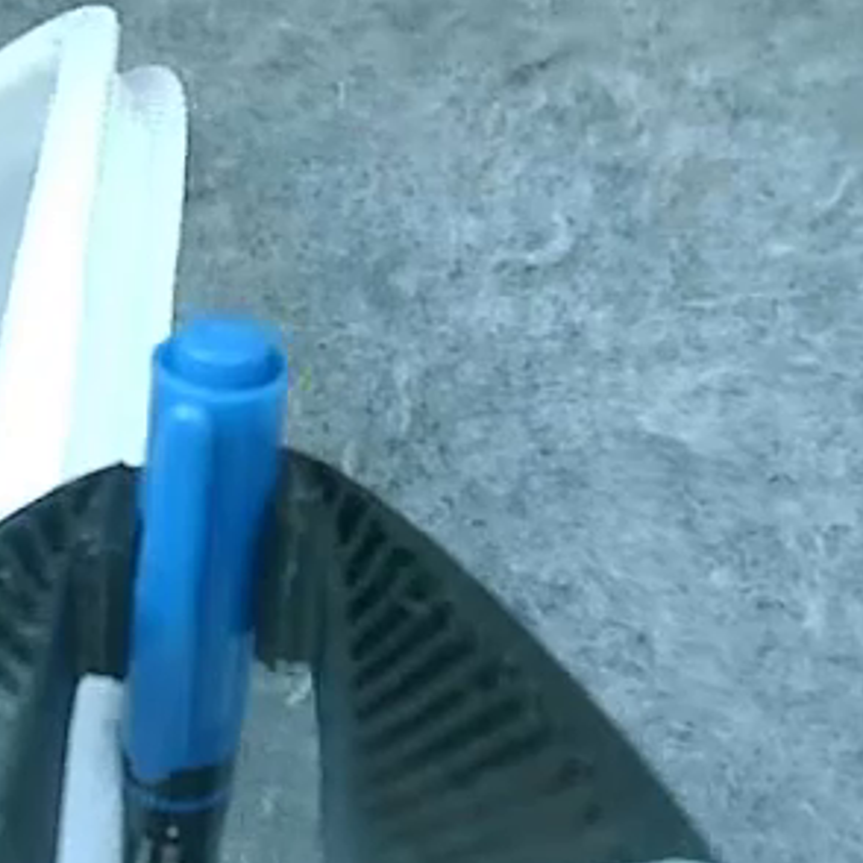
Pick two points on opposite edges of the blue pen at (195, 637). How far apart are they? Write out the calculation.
True size ~ 1.1 cm
Endpoints: (132, 631), (252, 644)
Size in the image = sqrt((252 - 132)**2 + (644 - 631)**2) = 121 px
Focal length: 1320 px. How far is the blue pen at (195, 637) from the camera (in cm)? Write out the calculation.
Depth = focal length * true size / size in the image = 1320 * 1.1 / 121 = 12.0 cm
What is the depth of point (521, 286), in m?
0.25
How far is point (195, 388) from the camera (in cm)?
11.5
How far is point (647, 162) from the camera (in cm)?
23.7
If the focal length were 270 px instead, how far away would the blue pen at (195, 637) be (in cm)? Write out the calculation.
Depth = focal length * true size / size in the image = 270 * 1.1 / 121 = 2.5 cm
